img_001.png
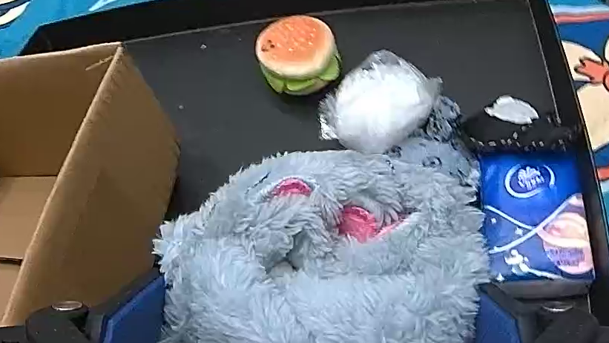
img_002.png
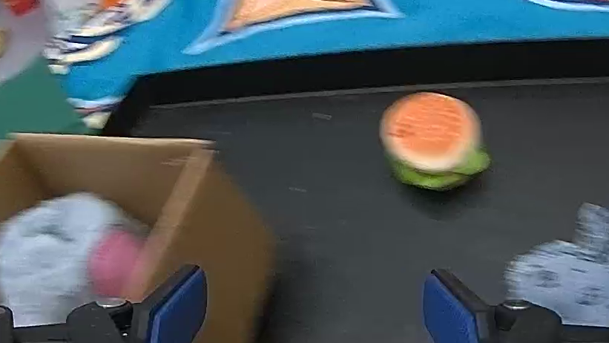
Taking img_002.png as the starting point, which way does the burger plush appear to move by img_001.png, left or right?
left
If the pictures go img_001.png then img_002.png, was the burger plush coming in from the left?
yes
